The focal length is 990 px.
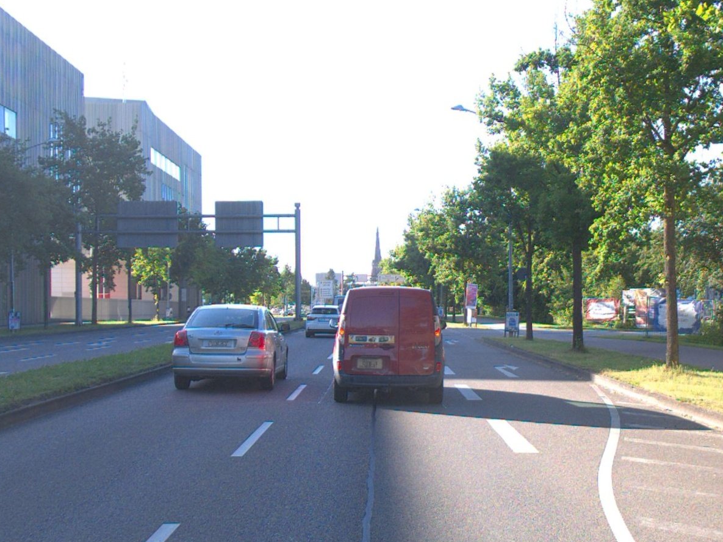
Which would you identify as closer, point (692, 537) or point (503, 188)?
point (692, 537)

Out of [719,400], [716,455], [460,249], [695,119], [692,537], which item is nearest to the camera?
[692,537]

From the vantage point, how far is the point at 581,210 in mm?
28201

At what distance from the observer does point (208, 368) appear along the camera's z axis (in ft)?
52.8

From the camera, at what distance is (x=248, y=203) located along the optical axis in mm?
67685

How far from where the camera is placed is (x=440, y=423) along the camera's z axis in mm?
12769

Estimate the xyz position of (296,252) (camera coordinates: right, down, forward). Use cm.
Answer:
(-436, -117, 6709)

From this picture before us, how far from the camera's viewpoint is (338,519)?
7.22 metres

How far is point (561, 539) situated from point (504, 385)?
40.9 ft

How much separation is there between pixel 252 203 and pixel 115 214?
36.4 ft

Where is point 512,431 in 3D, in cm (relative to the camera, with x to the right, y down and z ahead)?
(183, 186, 1187)

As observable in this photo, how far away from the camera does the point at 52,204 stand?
59.6 meters

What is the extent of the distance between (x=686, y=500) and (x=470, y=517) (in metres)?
1.95

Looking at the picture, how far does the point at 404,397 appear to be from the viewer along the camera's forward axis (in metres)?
16.1

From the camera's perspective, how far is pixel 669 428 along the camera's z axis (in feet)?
40.0

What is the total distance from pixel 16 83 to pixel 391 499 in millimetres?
73758

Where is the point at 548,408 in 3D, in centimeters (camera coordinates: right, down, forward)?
(281, 197, 1465)

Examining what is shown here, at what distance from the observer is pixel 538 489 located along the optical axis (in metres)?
8.13

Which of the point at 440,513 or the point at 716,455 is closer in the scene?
the point at 440,513

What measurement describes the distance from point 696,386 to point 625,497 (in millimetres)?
9739

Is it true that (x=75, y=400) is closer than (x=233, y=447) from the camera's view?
No

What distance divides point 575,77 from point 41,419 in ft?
39.1

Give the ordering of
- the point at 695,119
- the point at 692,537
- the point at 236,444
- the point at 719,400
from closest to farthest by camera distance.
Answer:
the point at 692,537
the point at 236,444
the point at 719,400
the point at 695,119
